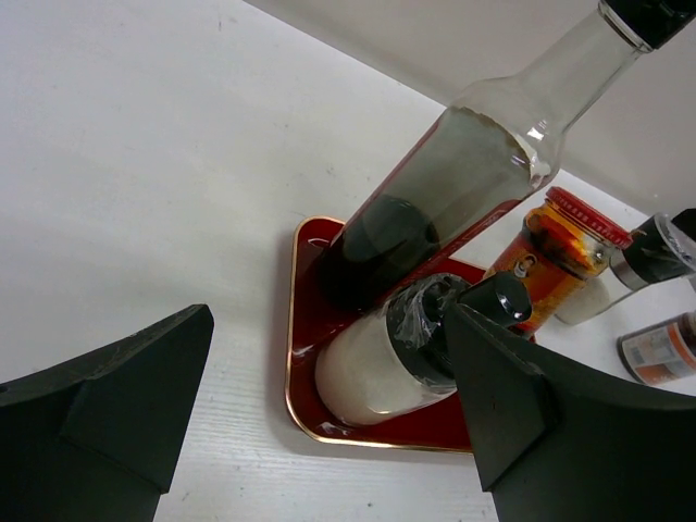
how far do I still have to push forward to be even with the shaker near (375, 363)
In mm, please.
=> 23
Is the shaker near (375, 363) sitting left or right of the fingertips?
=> right
